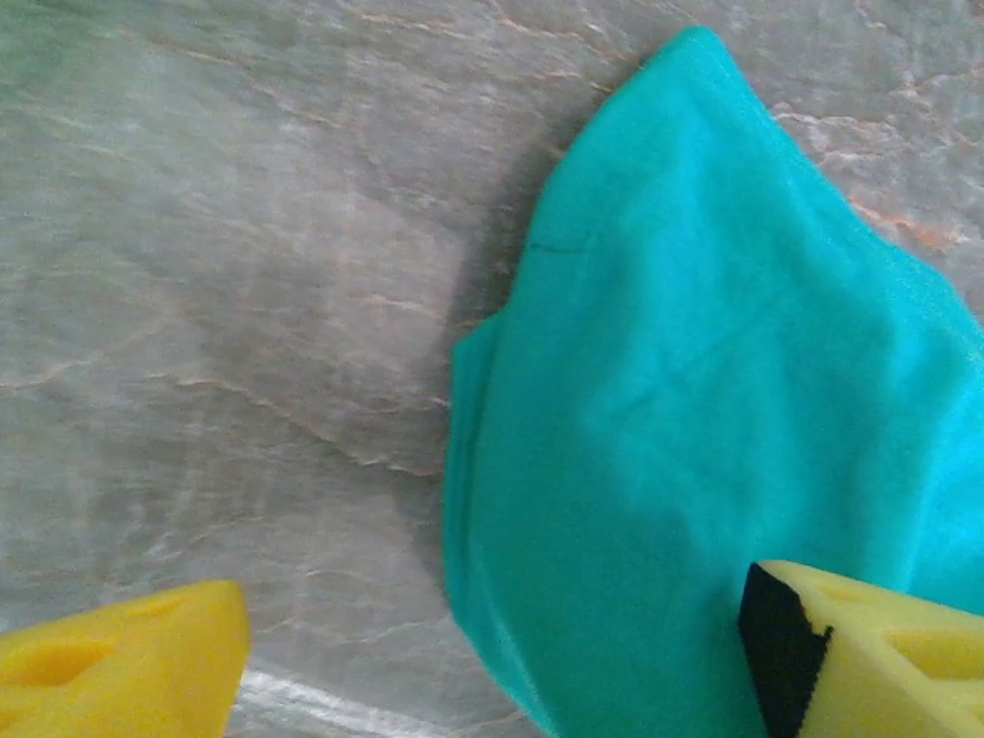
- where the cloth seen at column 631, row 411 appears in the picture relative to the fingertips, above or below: above
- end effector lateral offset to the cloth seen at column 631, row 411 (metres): right by 0.028
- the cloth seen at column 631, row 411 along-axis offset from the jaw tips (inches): 1.4
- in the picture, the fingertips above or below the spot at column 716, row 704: above
